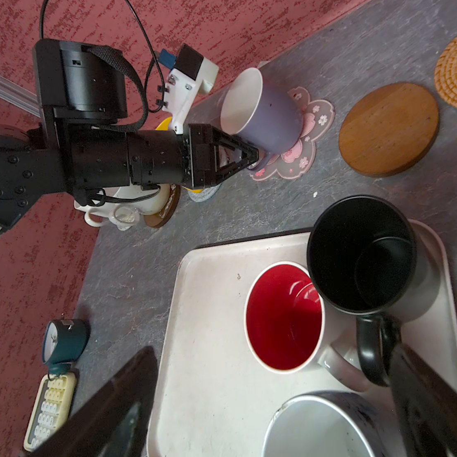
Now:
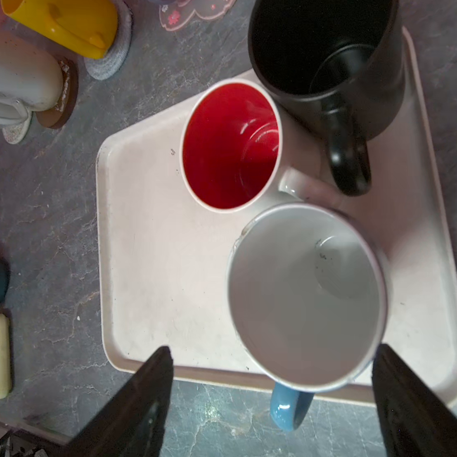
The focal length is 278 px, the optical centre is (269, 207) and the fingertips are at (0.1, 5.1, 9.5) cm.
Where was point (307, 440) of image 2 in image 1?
out of view
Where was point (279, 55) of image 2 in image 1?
[332, 262]
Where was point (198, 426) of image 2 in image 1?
out of view
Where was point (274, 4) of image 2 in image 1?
[330, 222]
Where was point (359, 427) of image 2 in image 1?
out of view
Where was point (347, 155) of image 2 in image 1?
[374, 354]
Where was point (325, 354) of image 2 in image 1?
out of view
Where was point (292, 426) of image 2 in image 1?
out of view
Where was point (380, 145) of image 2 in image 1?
[415, 329]
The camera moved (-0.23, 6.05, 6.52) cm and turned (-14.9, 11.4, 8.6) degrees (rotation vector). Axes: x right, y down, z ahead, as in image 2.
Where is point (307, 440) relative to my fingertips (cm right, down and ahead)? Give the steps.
Same point in image 1: out of view, so can't triangulate
Depth ≈ 23.4 cm
Right of the camera ≈ 3.2 cm
Down from the camera ≈ 18.3 cm
From the fingertips = (right, down, depth) - fingertips = (3.2, 18.3, 23.4) - (0.1, 5.1, 9.5) = (3.1, 13.2, 13.9) cm
Between the fingers? no
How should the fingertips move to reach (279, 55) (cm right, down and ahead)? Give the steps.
Same point in image 1: (332, 262)
Lens distortion: small, but non-square pixels can throw off triangulation
Depth ≈ 18.6 cm
Right of the camera ≈ 0.7 cm
Down from the camera ≈ -9.5 cm
From the fingertips = (right, down, depth) - fingertips = (0.7, -9.5, 18.6) - (0.1, 5.1, 9.5) = (0.6, -14.6, 9.1) cm
Between the fingers? no
